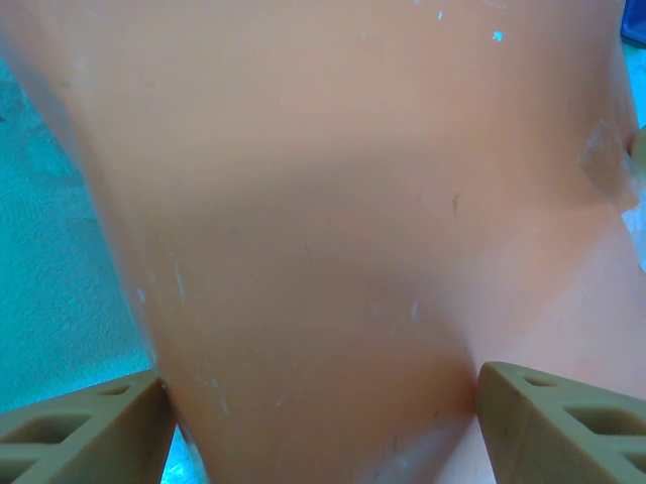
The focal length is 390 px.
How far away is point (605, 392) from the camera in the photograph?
0.073 meters

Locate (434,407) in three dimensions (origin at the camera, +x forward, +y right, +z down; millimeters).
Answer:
(96, 29, 42)

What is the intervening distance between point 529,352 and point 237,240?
3.41 inches

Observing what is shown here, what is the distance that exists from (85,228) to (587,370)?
6.08 inches

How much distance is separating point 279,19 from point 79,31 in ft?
0.134

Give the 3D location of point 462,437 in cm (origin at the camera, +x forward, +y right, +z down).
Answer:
(10.1, 3.7, 5.1)

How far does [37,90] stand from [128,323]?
0.066 metres

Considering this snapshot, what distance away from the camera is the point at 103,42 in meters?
0.078

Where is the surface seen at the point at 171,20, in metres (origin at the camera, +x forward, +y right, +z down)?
(0.081, -0.031, -0.045)

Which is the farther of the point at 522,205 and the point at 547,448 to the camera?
the point at 522,205

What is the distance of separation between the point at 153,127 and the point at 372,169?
48 millimetres

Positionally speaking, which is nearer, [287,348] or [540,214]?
[287,348]

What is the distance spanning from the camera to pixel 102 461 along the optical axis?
66 millimetres

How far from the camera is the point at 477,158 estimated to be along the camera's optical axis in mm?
103

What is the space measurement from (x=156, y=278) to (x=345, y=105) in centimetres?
5.6

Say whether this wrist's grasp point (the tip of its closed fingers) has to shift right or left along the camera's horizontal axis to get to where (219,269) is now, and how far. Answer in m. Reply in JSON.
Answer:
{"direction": "left", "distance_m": 0.021}

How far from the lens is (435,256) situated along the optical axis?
0.097 m

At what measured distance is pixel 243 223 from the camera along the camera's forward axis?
0.082 m

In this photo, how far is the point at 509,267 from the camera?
107 millimetres

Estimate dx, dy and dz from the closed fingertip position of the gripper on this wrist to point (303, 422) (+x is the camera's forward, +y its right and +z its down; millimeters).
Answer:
(-9, -4, 5)

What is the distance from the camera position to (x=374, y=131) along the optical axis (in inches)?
3.66

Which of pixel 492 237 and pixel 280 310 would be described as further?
pixel 492 237

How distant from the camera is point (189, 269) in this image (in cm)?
8.0

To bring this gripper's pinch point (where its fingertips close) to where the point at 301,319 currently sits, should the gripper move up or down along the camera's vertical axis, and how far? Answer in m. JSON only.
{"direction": "up", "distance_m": 0.017}

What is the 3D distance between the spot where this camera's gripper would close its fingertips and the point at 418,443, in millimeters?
28
